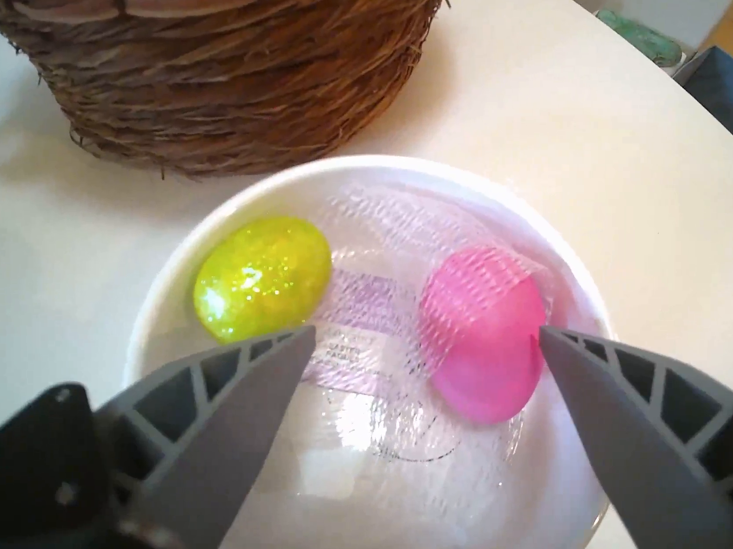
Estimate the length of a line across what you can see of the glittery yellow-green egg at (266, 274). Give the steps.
True span: about 4.1 cm
Edge pixels: (192, 292), (331, 259)
Span in pixels = sqrt((331 - 192)^2 + (292 - 259)^2) = 143 px
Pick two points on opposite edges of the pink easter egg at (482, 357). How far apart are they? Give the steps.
True span: about 5.6 cm
Edge pixels: (482, 244), (482, 424)
Span in pixels = 424 - 244 = 180 px
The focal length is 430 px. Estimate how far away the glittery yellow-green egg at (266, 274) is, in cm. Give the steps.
Distance = focal length * true span / span in pixels = 430 * 4.1 / 143 = 12.3 cm
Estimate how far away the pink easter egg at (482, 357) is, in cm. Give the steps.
Distance = focal length * true span / span in pixels = 430 * 5.6 / 180 = 13.4 cm
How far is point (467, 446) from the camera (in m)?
0.141
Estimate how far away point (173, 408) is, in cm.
7.4
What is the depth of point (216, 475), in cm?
7.2
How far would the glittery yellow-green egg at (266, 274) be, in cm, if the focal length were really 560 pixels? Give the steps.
Distance = focal length * true span / span in pixels = 560 * 4.1 / 143 = 16.1 cm
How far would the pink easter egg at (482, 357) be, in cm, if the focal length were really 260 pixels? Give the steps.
Distance = focal length * true span / span in pixels = 260 * 5.6 / 180 = 8.1 cm
